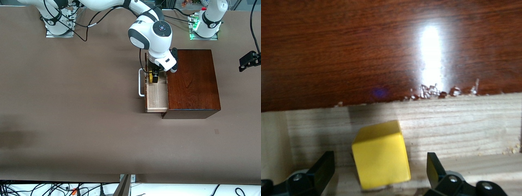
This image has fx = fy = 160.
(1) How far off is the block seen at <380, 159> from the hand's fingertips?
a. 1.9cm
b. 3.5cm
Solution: a.
